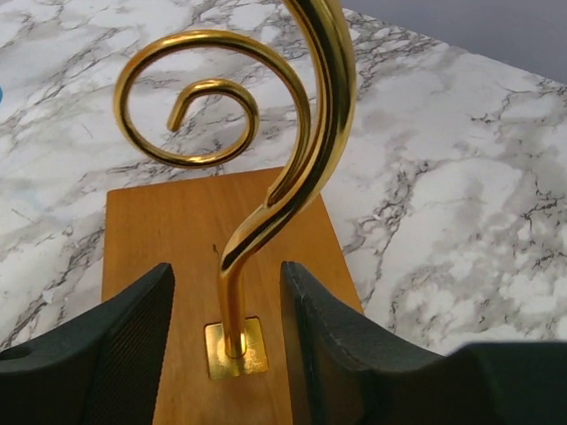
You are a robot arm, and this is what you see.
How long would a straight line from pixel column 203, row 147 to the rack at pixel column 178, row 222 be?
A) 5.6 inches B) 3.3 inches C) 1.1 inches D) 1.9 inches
B)
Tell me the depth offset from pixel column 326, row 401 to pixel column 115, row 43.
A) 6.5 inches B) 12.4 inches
B)
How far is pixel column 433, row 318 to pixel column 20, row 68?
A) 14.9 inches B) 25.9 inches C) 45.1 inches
A)
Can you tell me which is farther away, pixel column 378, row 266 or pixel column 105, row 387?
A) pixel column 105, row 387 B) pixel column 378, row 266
B)
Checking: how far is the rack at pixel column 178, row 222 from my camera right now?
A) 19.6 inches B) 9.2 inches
B)
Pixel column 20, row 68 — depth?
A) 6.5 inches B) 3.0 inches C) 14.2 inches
C)
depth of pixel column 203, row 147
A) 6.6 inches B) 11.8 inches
B)
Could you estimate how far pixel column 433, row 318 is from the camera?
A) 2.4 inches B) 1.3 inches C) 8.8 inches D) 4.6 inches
C)
